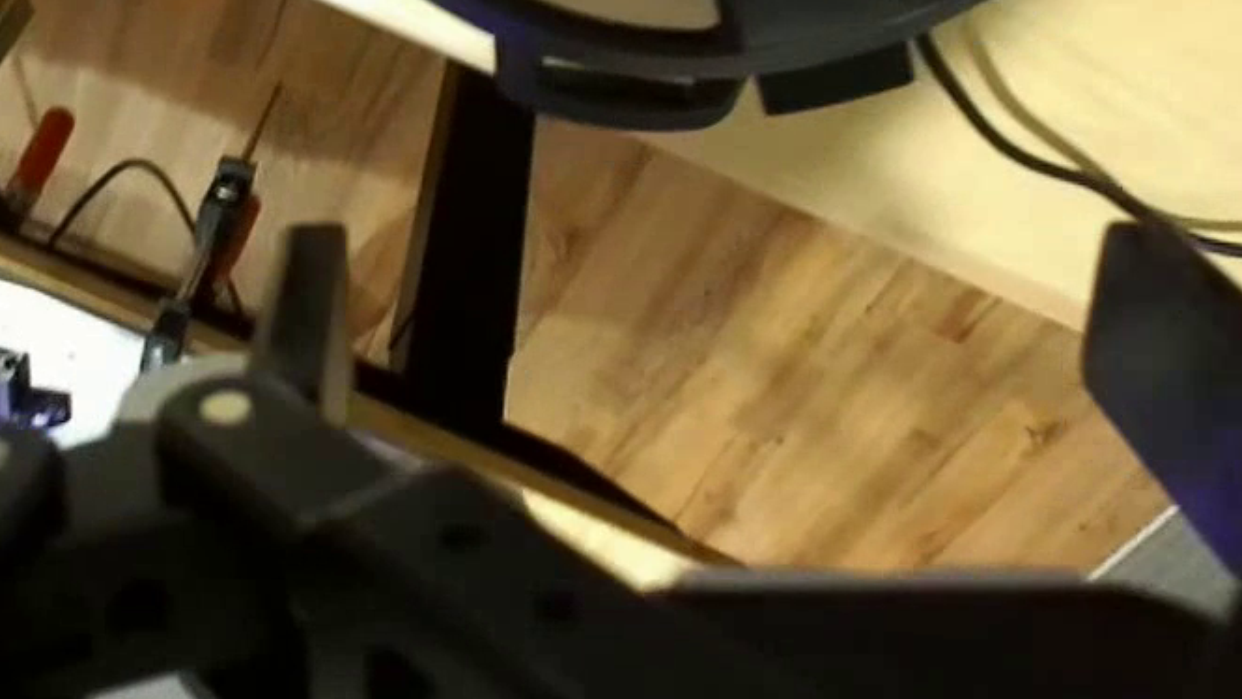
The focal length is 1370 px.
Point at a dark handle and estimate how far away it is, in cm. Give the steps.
Position in the image: (568, 92)
Edges: (493, 76), (729, 111)
Apparent span = sqrt((729 - 493)^2 + (111 - 76)^2) = 239 px
True span ≈ 7.4 cm
Distance = focal length * true span / apparent span = 1370 * 7.4 / 239 = 42.4 cm
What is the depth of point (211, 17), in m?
1.630
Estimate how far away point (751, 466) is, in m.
1.958
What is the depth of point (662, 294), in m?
1.795
